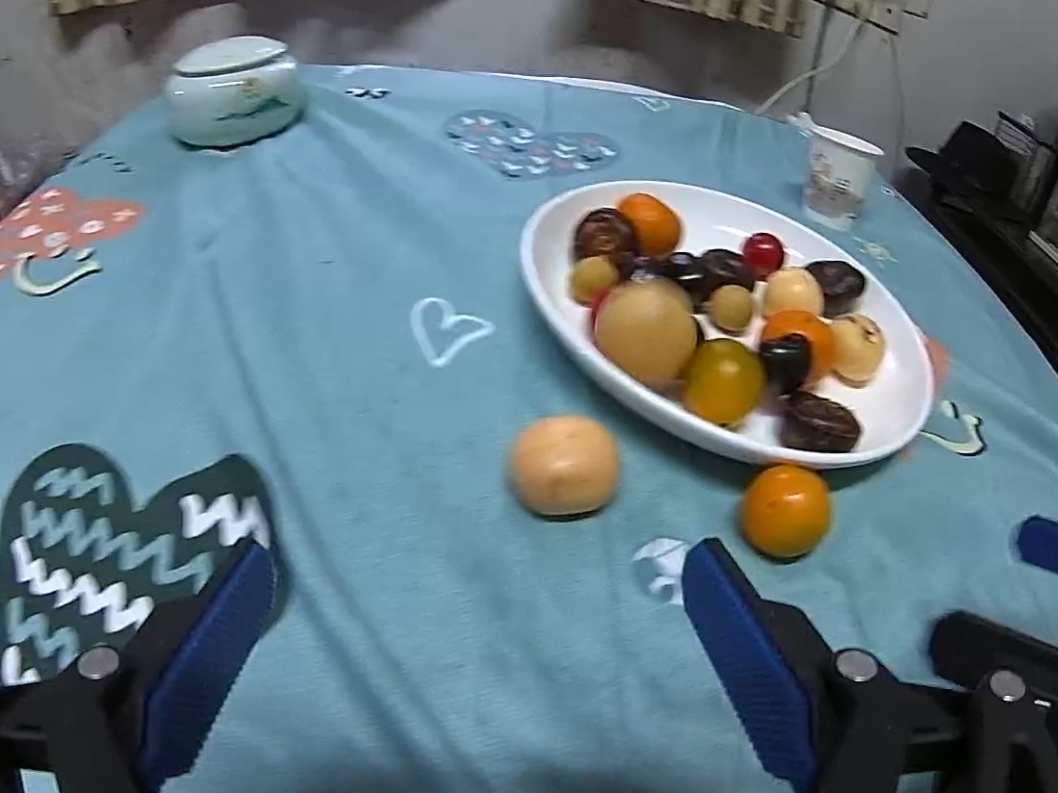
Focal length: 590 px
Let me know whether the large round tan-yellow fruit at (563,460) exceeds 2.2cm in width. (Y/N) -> Y
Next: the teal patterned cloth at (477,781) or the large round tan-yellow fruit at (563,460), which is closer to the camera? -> the teal patterned cloth
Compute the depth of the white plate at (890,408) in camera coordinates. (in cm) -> 27.3cm
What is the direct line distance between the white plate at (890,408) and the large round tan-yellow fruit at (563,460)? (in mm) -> 206mm
